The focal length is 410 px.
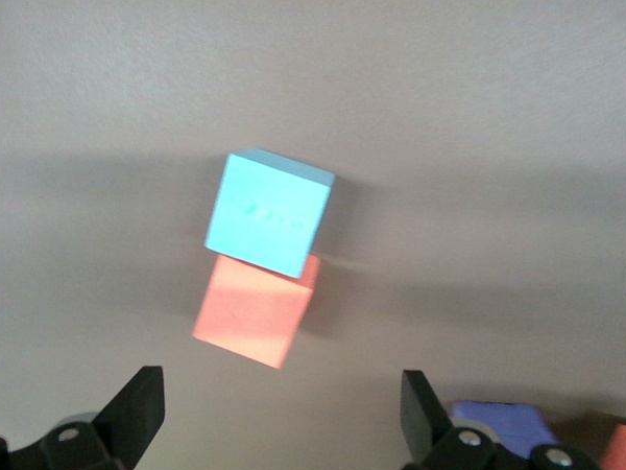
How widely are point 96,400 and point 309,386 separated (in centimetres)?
19.5

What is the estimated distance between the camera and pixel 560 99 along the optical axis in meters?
0.26

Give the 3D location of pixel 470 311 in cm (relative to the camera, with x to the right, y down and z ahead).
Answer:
(11.8, 5.8, 30.3)

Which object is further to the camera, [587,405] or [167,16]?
[587,405]

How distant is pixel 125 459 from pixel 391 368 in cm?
23.7

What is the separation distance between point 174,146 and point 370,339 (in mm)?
207

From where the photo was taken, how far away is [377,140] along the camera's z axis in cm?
27.6

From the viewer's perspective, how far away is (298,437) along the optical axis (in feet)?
1.14

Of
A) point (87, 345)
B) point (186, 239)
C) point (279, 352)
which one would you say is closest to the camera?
point (279, 352)

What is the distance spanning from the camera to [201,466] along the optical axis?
36.8 centimetres

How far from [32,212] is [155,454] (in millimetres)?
240

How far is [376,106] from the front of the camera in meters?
0.27

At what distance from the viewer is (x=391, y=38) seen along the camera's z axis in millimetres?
258

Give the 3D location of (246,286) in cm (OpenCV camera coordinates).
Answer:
(-4.1, 3.2, 25.0)

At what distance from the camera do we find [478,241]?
28.9 centimetres

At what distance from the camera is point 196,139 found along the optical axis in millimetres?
287

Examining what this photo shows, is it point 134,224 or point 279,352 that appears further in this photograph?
point 134,224

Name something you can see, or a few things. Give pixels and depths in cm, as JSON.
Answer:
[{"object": "orange block", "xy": [253, 314], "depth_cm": 25.5}]
